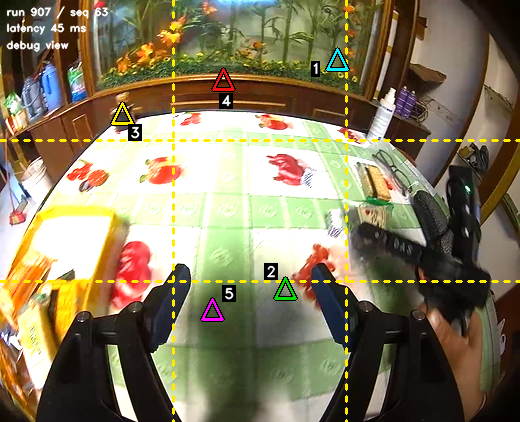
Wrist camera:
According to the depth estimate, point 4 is 906 millimetres from the camera.
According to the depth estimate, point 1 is 894 millimetres from the camera.
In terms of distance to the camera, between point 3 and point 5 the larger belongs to point 3.
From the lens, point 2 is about 194 millimetres away.
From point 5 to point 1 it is 1400 millimetres.
